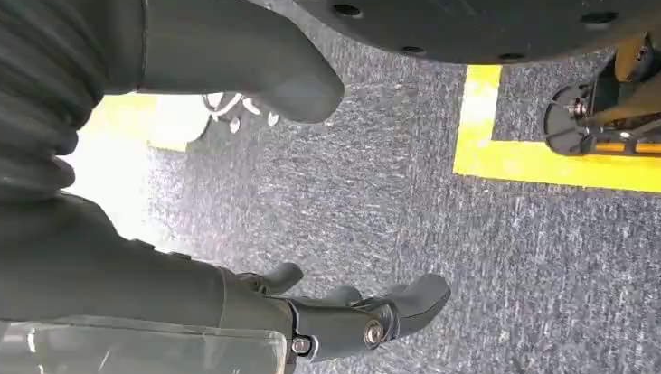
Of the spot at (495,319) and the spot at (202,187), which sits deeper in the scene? the spot at (202,187)
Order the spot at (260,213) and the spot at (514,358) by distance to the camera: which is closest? the spot at (514,358)
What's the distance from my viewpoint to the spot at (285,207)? 30 in
